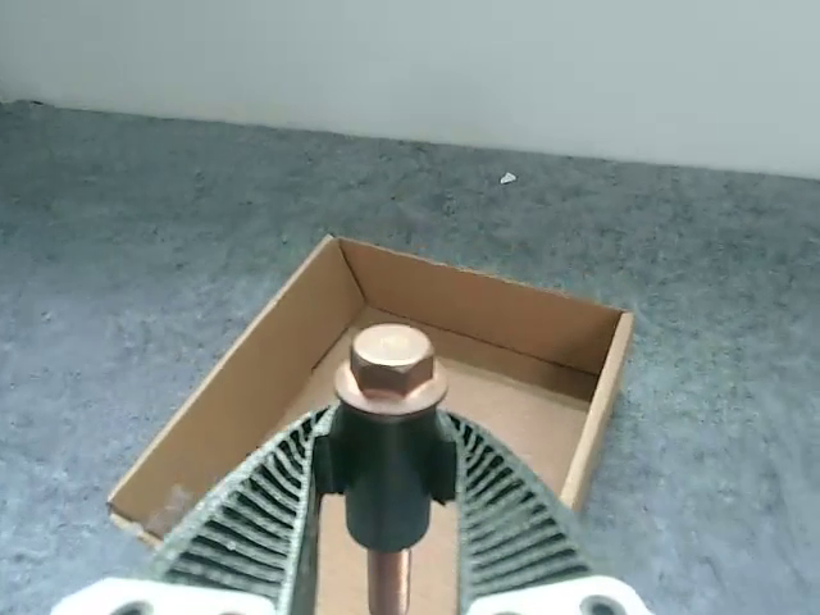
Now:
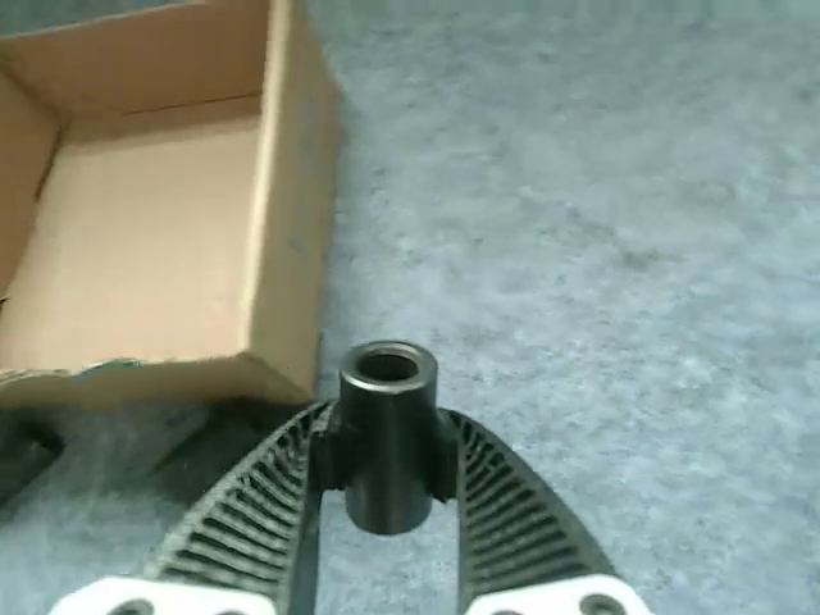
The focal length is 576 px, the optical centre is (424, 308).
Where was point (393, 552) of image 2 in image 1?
out of view
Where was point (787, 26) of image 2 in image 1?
out of view
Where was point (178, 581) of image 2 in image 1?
on the gripper
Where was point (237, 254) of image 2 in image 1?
hidden
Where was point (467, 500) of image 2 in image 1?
on the gripper
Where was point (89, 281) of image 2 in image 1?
hidden
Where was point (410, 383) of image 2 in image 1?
moved
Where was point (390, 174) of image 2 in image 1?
[646, 476]
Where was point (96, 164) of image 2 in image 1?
hidden
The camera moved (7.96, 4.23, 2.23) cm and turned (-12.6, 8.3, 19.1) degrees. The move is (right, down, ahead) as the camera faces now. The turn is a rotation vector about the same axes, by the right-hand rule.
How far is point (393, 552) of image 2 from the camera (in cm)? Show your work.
In image 1: out of view, so can't triangulate
Depth: about 17.8 cm
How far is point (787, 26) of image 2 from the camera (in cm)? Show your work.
In image 1: out of view, so can't triangulate
Depth: about 22.5 cm
